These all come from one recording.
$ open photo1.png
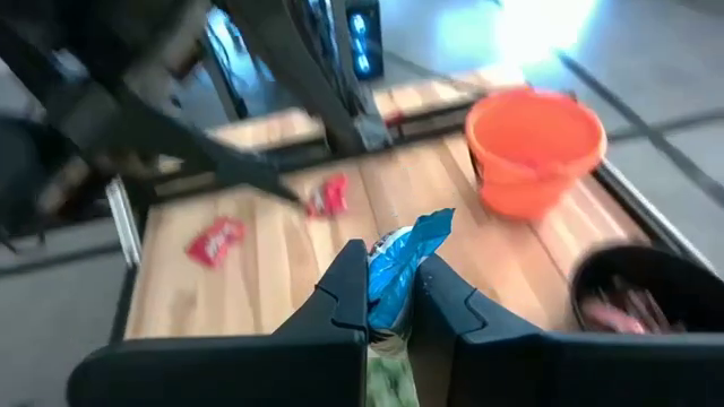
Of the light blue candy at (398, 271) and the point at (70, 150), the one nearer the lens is the light blue candy at (398, 271).
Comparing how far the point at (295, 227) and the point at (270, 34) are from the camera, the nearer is the point at (270, 34).
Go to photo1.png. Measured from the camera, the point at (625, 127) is 71.8 inches away.
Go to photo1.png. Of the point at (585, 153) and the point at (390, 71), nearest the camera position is the point at (585, 153).
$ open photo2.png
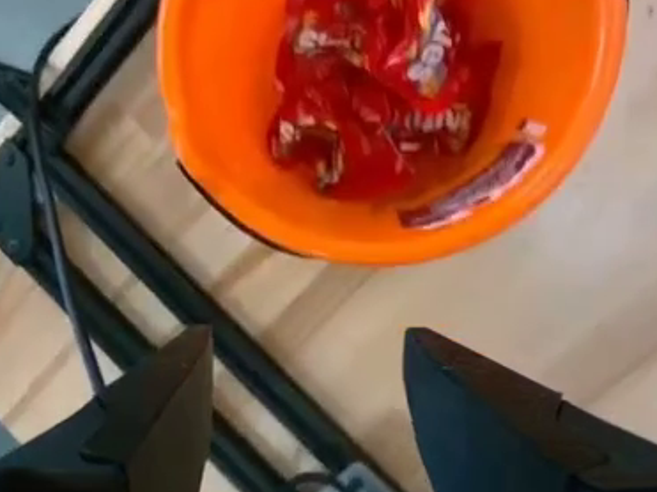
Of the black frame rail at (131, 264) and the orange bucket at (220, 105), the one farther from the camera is the black frame rail.
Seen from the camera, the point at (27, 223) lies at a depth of 13.9 inches.
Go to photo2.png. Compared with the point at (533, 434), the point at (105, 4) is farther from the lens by 11.0 inches.
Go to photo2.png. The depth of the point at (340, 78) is 11.3 inches.
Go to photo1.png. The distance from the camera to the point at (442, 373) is 2.5 inches.
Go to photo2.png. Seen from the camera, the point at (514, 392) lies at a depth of 3.2 inches.
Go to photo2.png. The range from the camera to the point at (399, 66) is 10.2 inches.
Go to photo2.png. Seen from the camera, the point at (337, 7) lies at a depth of 11.4 inches.
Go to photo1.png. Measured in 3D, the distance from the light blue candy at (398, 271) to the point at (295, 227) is 20.0 inches.
